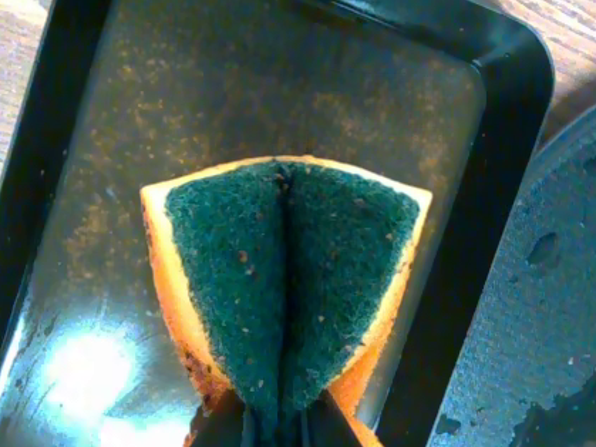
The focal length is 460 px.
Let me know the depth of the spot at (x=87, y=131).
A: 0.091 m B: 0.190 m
B: 0.190 m
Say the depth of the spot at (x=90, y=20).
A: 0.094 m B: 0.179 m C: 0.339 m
B: 0.179 m
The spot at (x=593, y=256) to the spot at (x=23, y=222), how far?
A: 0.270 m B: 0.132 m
A: 0.270 m
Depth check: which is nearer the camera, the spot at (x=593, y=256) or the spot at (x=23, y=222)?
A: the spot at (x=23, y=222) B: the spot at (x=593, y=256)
A: the spot at (x=23, y=222)
